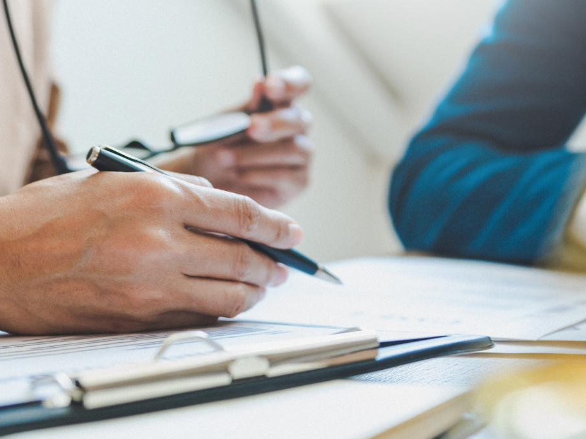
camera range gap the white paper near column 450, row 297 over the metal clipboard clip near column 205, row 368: 196 mm
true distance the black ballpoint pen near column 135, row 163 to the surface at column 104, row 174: 16 mm
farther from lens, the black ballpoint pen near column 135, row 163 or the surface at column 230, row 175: The surface at column 230, row 175
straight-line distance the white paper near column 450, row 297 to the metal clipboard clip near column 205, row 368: 225 mm
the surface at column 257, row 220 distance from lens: 349 mm
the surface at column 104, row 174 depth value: 340 mm
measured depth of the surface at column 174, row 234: 333 mm
